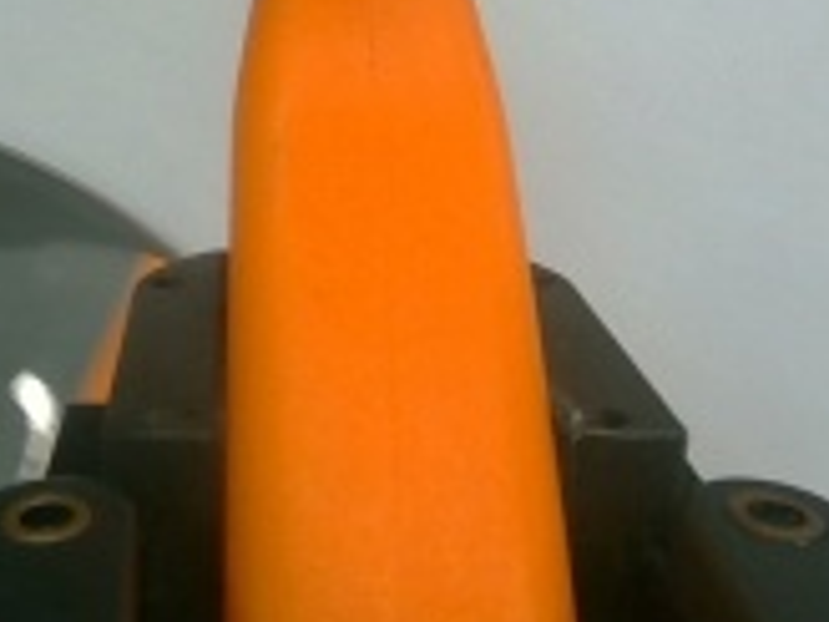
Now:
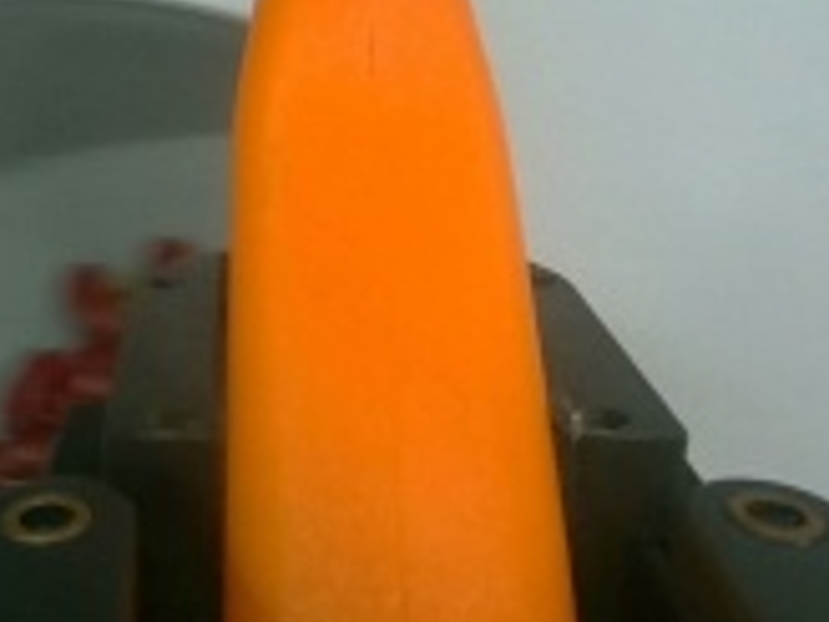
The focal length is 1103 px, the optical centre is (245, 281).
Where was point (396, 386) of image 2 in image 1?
moved
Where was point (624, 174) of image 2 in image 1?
hidden
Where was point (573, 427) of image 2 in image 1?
on the gripper
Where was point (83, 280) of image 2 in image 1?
out of view
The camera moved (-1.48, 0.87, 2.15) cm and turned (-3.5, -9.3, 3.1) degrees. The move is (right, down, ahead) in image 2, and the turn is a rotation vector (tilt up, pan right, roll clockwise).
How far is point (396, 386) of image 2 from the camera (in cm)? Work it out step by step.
In image 1: it moved, so can't triangulate
Depth ≈ 7.7 cm
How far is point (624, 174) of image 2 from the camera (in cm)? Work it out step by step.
In image 1: hidden, so can't triangulate
Depth ≈ 19.5 cm
